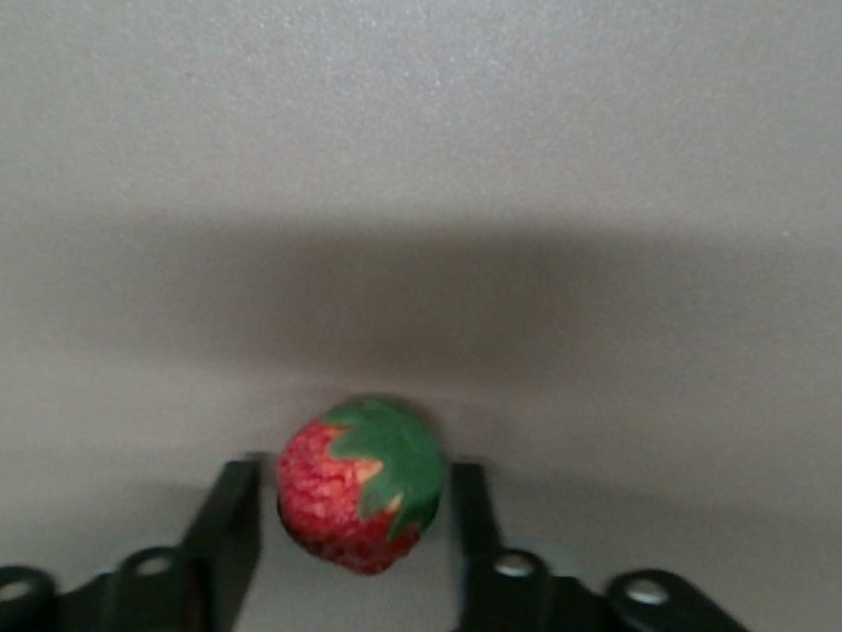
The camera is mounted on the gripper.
The distance between the camera and the strawberry seen at (x=360, y=474) comes out to 5 inches.
